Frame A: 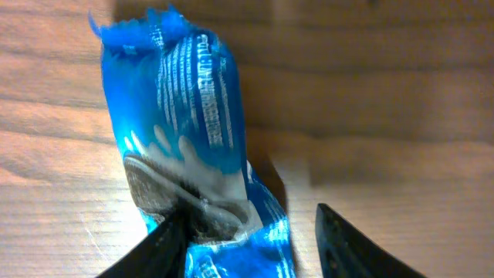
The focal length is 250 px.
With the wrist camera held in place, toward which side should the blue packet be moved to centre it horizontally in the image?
right

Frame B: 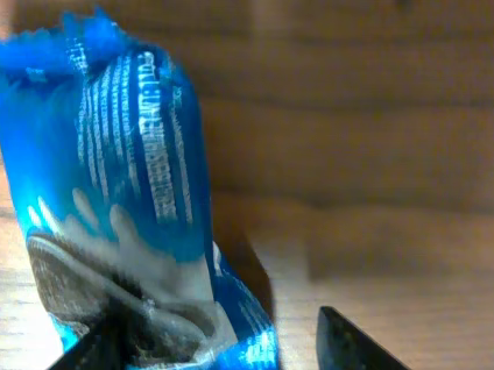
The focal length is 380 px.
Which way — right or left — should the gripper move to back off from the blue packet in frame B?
right

